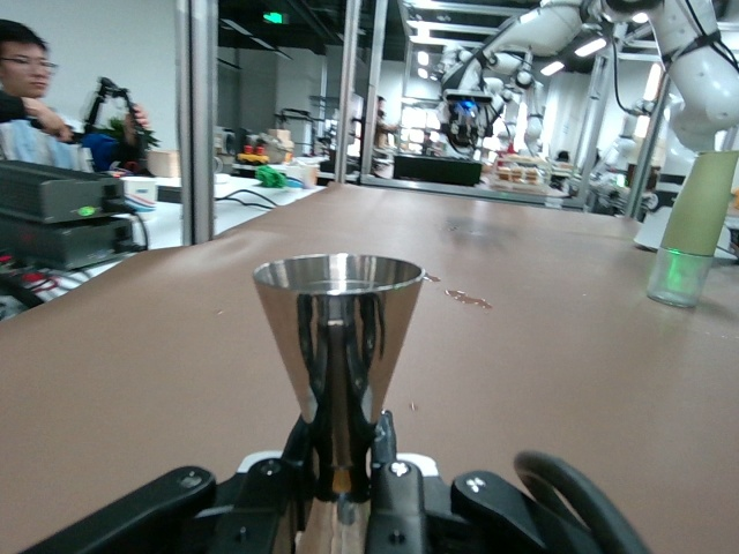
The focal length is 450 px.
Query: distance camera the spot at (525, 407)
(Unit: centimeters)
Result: Roughly 37.7 cm
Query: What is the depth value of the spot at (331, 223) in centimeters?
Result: Roughly 105.5 cm
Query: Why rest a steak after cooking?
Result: Resting helps the meat keep more of its juices when it is cut.
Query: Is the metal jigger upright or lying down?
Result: The metal jigger is upright.
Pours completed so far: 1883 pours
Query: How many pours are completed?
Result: 1883 pours
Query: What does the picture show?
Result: A black gripper holds a shiny metal jigger over a brown-covered table in a lab, with a white robot arm, a green and clear container, and a person with glasses in the background.
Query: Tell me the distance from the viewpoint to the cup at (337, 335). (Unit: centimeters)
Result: Roughly 10.1 cm
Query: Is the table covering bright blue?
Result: No, the table covering is brown.
